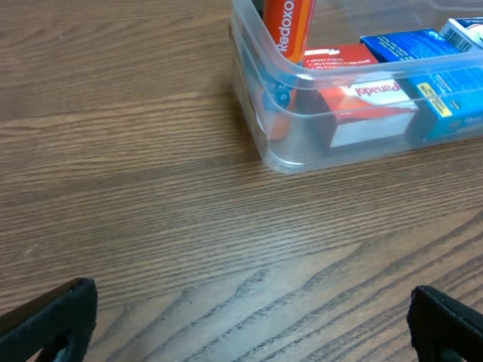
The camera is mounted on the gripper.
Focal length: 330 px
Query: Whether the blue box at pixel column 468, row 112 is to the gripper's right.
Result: yes
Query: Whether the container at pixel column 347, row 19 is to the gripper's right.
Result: yes
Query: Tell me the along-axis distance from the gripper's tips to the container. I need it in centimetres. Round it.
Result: 35 centimetres
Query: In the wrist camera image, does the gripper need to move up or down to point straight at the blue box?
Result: up
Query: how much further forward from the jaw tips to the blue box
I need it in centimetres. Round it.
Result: 18 centimetres
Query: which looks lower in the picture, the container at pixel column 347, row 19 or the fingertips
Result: the fingertips
